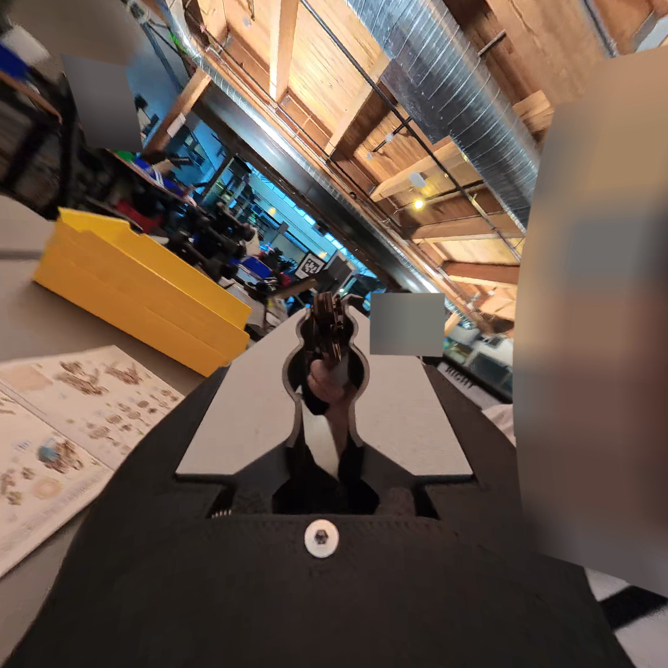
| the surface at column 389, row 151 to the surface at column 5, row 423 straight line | 212 inches |
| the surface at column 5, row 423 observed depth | 8 inches |
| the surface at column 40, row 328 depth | 12 inches |
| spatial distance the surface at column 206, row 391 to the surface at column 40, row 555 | 8 inches |
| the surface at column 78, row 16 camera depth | 176 inches |
